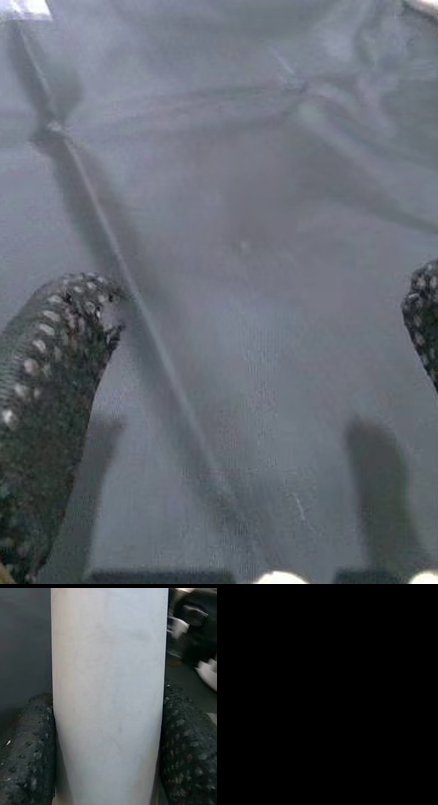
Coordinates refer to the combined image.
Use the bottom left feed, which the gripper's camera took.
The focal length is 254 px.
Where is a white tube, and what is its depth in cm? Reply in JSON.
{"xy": [108, 678], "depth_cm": 6.7}
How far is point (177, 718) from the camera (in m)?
0.07
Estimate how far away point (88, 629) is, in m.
0.07
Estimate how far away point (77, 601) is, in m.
0.07
